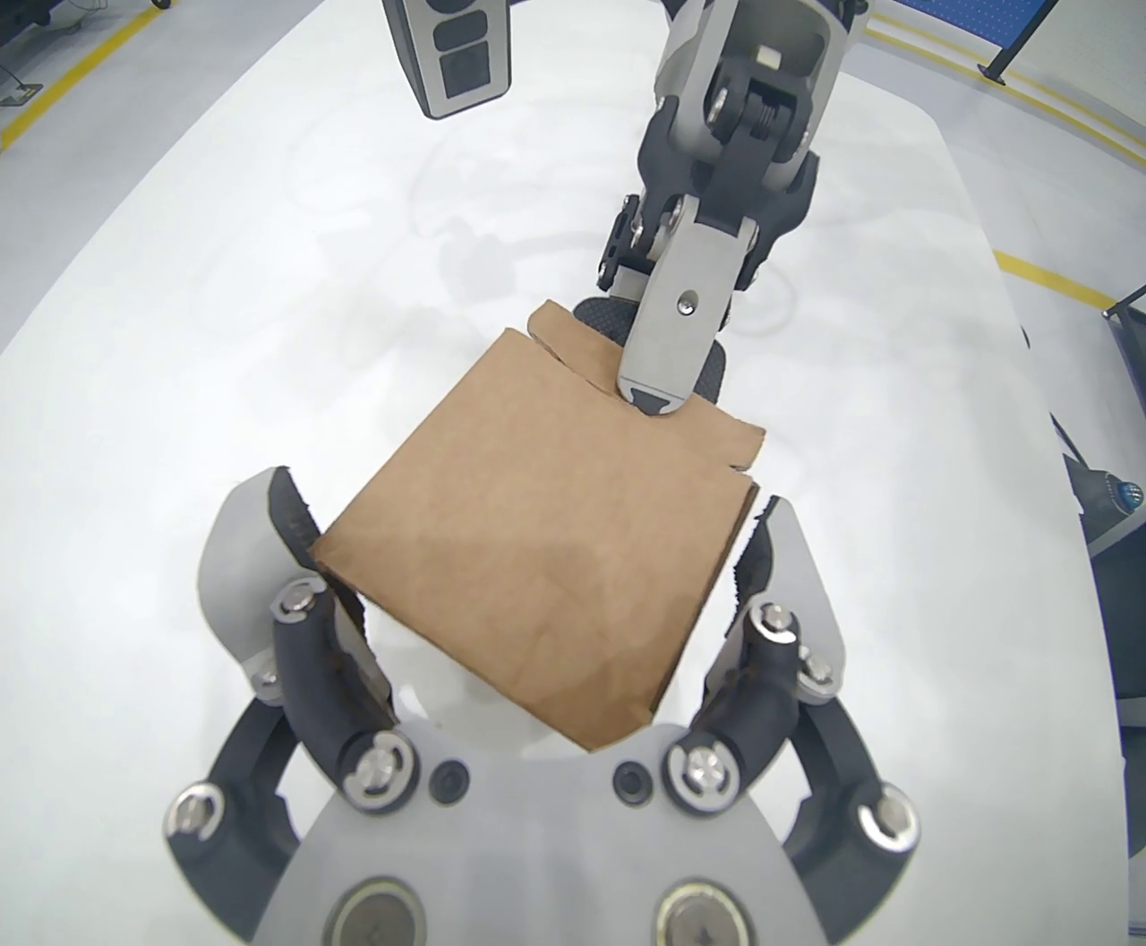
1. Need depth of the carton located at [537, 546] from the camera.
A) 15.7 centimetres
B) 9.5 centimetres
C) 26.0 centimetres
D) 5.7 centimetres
B
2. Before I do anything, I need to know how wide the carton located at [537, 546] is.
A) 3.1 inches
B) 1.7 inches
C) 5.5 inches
A
